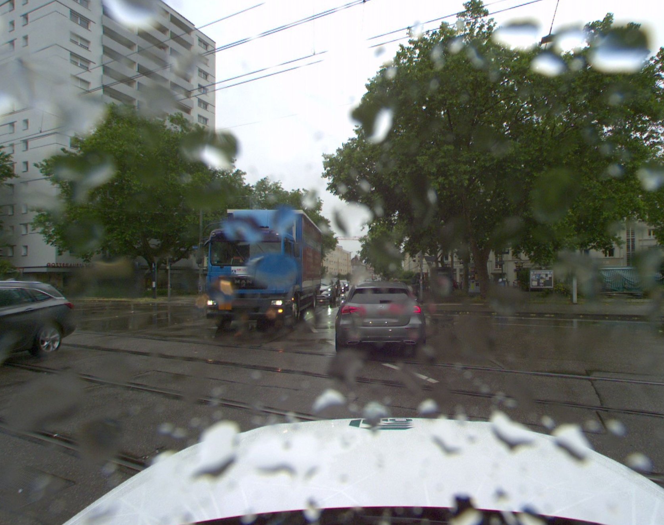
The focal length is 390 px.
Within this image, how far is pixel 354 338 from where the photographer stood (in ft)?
22.7

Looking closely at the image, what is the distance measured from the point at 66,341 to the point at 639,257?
76.5 meters

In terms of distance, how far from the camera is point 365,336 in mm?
6859

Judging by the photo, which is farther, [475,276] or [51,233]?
[51,233]

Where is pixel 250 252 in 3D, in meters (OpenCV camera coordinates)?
(-2.67, -0.31, 13.47)

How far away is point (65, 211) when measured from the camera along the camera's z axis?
39997 millimetres

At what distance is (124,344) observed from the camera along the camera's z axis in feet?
30.8

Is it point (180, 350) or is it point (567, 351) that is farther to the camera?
point (180, 350)

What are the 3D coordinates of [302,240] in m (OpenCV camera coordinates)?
(-0.93, -0.73, 13.60)

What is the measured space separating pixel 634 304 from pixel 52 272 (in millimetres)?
60745

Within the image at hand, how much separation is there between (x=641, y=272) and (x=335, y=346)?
4128cm

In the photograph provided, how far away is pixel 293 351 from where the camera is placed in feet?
26.1

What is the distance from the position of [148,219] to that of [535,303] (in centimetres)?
4360

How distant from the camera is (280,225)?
1259 cm

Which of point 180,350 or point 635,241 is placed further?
point 635,241

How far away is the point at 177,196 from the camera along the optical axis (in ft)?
134

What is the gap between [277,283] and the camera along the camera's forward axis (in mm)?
11246

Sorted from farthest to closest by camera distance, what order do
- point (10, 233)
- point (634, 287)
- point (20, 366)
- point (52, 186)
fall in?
point (10, 233) > point (52, 186) > point (634, 287) > point (20, 366)

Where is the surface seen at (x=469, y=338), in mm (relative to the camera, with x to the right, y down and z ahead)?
(3501, 1885, 9326)

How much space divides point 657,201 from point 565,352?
5803cm

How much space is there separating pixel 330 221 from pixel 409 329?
60.9 m

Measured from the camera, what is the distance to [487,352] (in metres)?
7.18

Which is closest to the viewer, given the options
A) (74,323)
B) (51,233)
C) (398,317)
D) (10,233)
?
(398,317)
